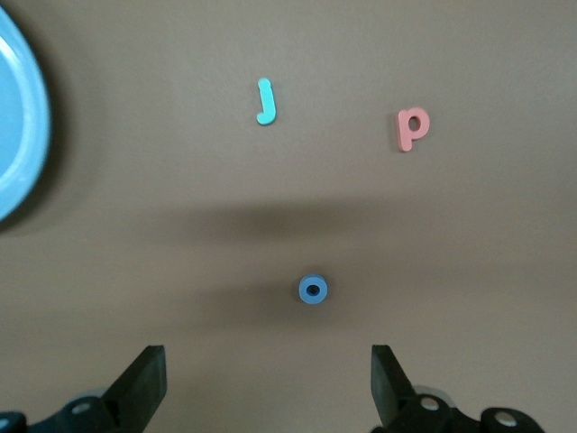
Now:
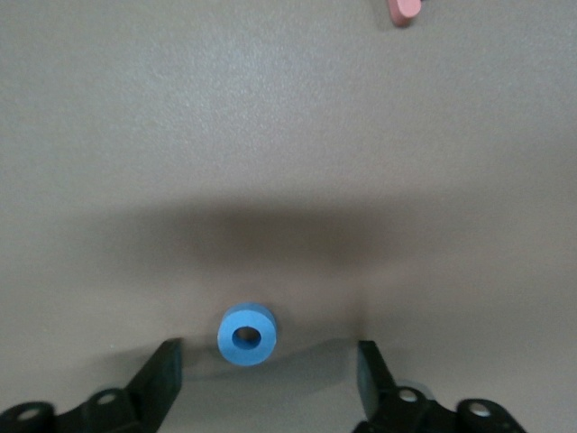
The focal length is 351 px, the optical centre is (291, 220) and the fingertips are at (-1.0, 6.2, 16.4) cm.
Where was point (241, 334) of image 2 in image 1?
[309, 288]
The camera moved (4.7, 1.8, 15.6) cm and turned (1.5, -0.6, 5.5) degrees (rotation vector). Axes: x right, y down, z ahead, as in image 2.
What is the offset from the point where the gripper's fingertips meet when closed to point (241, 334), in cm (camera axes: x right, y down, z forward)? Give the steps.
Match in image 1: (309, 288)
Lens distortion: small
Corrected for the turn = (309, 288) rotated by (-1.5, 0.6, -5.5) degrees = (320, 295)
Disparity in x = 320 - 241 = 79 px
Pixels from centre = 320 - 291 = 29 px
Depth = (focal length × move right - pixels from centre × move ahead) / disparity = (351 × 4.7 - 29 × 15.6) / 79 = (1649.7 - 452.4) / 79 = 1197.3 / 79 = 15.2 cm
Right of the camera = (x - centre x) × depth / focal length = (241 - 291) × 15.2 / 351 = -2.2 cm
Down from the camera = (y - centre y) × depth / focal length = (334 - 220) × 15.2 / 351 = 4.9 cm
Offset = (right, down, depth) - fingertips = (-2.2, 4.9, 15.2) - (-1.0, 6.2, 16.4) = (-1.2, -1.3, -1.2) cm
Between the fingers? maybe
